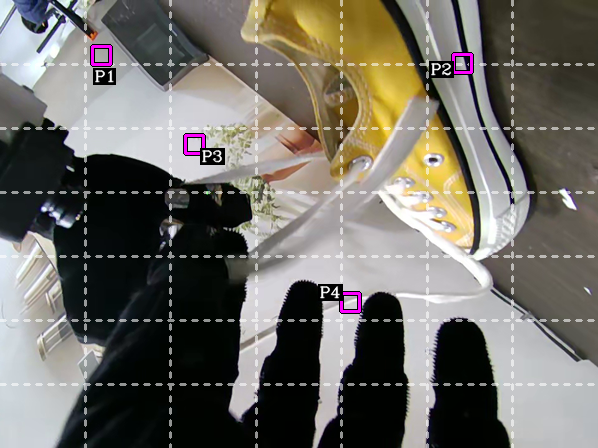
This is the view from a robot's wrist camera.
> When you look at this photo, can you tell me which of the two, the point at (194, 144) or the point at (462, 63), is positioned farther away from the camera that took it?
the point at (194, 144)
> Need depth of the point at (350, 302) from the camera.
19.5in
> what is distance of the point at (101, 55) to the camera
31.3in
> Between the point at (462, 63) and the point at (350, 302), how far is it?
15.8in
